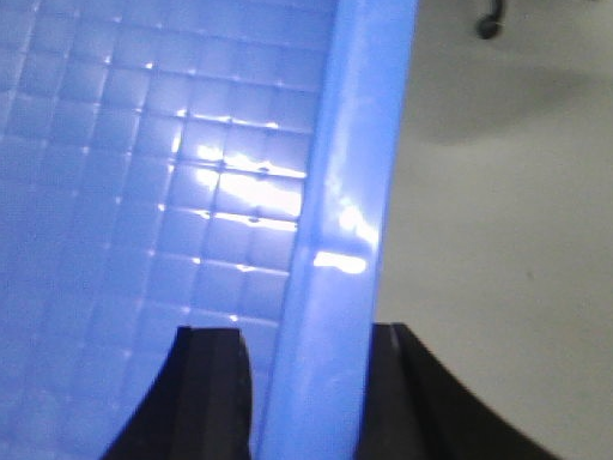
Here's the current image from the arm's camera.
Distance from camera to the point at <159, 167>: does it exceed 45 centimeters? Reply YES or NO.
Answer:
NO
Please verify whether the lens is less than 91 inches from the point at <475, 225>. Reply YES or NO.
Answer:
YES
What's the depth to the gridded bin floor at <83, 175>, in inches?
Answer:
10.5 inches
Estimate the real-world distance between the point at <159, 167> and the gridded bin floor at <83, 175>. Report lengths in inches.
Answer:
1.4 inches
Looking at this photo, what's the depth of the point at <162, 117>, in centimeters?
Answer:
26.9 centimeters
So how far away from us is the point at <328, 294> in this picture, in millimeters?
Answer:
135 millimeters
